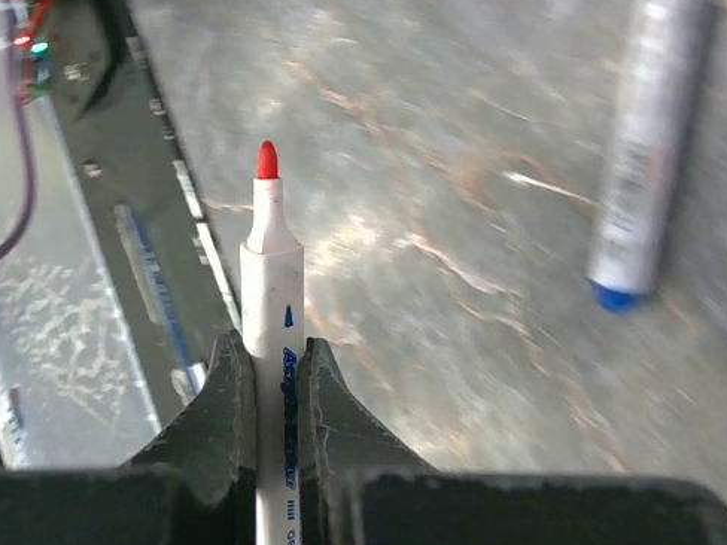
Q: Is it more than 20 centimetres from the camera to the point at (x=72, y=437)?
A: Yes
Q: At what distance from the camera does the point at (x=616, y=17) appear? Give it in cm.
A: ~15.4 centimetres
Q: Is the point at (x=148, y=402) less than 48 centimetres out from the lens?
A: Yes
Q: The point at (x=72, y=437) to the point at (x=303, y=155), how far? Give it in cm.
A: ~37.3 centimetres
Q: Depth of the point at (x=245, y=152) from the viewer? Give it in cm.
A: ~26.2 centimetres
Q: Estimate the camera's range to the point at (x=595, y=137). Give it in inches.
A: ~6.4 inches
